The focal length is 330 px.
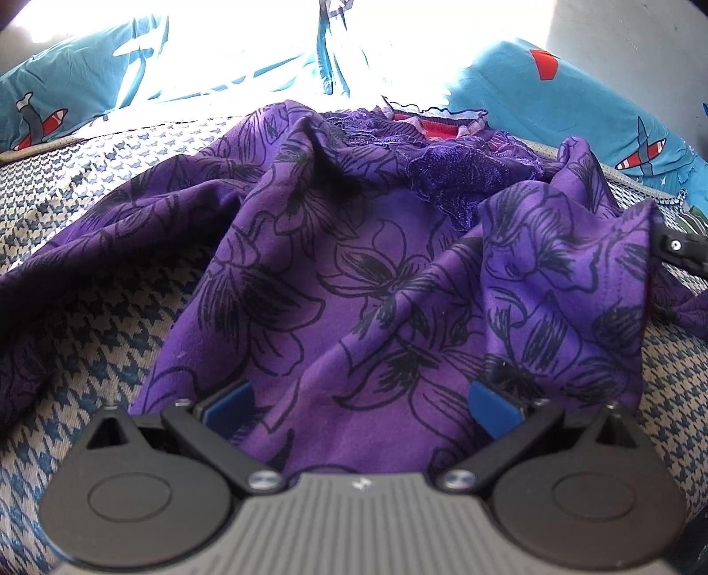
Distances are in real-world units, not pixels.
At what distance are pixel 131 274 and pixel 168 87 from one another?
0.324 m

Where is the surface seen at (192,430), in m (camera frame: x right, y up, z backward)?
(-0.045, -0.033, -0.075)

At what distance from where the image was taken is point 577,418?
79mm

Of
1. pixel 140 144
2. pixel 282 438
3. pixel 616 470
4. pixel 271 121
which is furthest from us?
pixel 140 144

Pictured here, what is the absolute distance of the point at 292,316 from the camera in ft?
0.591

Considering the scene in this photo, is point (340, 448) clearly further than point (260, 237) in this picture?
No

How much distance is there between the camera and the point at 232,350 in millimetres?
153

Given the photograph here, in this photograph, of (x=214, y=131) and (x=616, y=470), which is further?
(x=214, y=131)

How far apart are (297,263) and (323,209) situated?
0.175 feet

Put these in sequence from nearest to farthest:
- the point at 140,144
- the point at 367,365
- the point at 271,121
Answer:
the point at 367,365, the point at 271,121, the point at 140,144

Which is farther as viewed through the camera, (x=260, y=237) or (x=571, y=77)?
(x=571, y=77)

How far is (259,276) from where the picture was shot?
0.169m

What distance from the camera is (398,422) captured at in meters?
0.147

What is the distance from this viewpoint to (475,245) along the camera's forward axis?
0.196m

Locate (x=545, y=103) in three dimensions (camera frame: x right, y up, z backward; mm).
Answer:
(290, 319, -389)

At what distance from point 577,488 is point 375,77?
0.460 meters

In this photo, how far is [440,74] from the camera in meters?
0.362

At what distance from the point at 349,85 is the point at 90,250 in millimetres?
369

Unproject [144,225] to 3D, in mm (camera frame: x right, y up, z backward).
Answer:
(-126, 47, -157)

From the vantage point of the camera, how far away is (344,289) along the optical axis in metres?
0.198

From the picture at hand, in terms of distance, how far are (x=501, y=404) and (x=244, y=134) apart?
0.962ft

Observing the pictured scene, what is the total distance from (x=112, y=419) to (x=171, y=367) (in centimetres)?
6.4

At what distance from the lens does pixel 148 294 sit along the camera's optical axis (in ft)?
0.600
